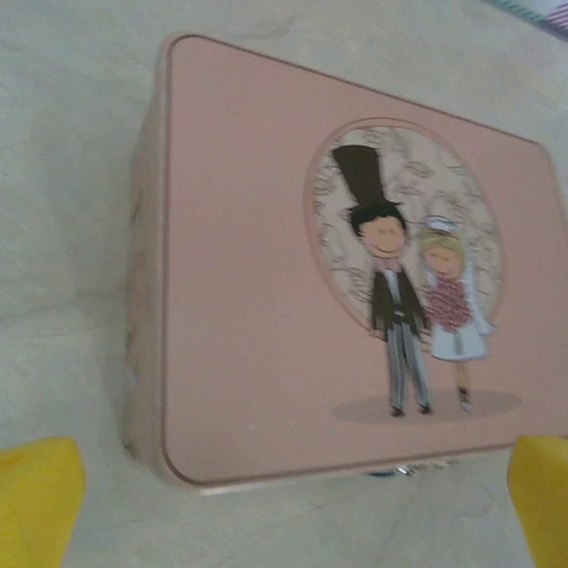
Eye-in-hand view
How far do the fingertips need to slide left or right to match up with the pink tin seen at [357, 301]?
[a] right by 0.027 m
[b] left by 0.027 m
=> [a] right by 0.027 m
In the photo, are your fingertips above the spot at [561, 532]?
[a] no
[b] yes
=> [b] yes
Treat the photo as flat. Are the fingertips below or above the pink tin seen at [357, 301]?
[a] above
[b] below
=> [b] below
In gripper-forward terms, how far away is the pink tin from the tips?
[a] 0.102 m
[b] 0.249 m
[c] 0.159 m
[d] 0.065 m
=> [a] 0.102 m
